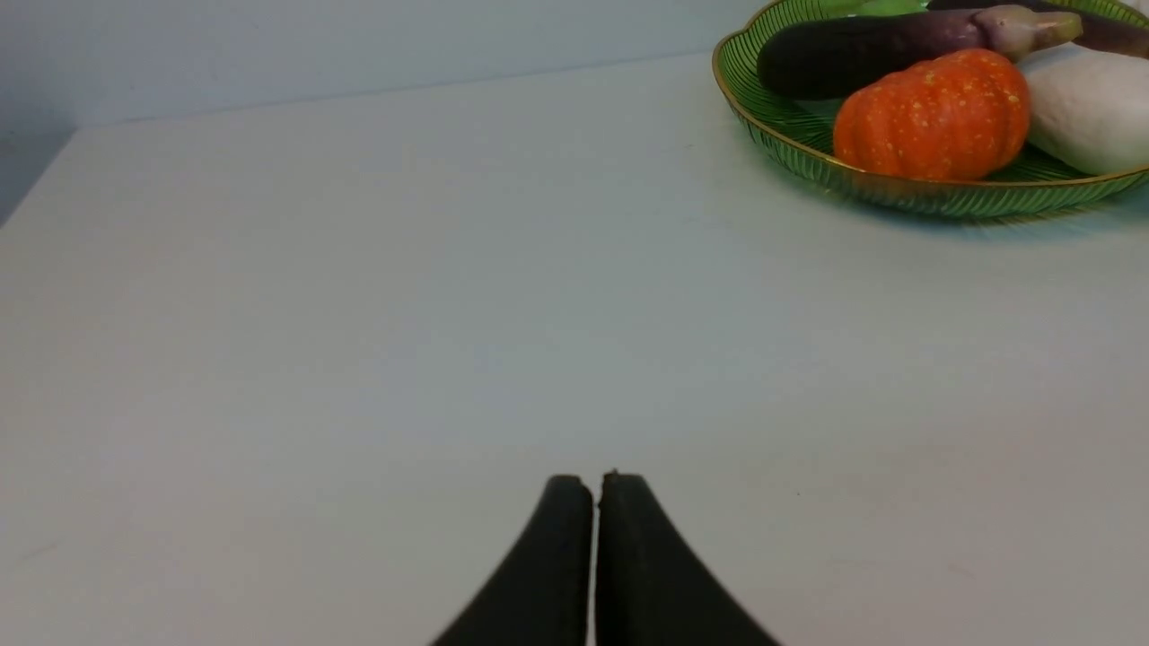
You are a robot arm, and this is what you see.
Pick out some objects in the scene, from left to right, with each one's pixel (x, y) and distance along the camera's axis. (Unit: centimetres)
green basket: [797, 136], 43.5 cm
dark purple eggplant: [832, 58], 42.7 cm
orange pumpkin: [961, 115], 34.3 cm
white vegetable: [1090, 109], 36.4 cm

